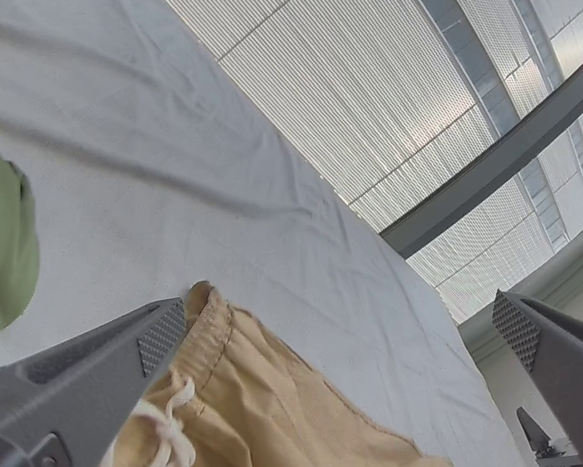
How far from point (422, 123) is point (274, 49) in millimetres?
648

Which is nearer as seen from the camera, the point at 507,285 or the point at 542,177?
the point at 542,177

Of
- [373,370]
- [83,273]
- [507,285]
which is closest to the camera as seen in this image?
[83,273]

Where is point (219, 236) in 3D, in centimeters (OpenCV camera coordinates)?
(-9.2, 0.5, 43.2)

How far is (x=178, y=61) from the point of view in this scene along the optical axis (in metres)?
0.627

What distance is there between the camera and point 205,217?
1.408 feet

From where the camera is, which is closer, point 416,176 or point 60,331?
point 60,331

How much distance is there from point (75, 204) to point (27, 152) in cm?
6.1

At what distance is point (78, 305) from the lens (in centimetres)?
23.3

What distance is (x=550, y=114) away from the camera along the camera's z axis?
3.724ft

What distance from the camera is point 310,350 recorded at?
45.0 cm

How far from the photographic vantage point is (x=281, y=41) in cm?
98.3

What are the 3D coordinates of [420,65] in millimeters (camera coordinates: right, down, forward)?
(478, -606, 1054)

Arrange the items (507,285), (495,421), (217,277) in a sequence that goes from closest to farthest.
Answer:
(217,277)
(495,421)
(507,285)

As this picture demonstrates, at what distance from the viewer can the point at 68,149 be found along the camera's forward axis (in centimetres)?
28.6

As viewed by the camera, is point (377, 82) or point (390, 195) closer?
point (377, 82)

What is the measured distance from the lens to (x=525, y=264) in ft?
5.223

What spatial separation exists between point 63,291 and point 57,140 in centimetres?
14.6

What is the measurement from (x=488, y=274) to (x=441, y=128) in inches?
34.27

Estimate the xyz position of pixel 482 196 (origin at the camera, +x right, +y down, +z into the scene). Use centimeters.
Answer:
(81.0, -12.2, 128.4)

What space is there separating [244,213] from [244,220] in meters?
0.011

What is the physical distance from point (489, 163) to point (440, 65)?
508mm

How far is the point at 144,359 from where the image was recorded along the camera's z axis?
0.274ft
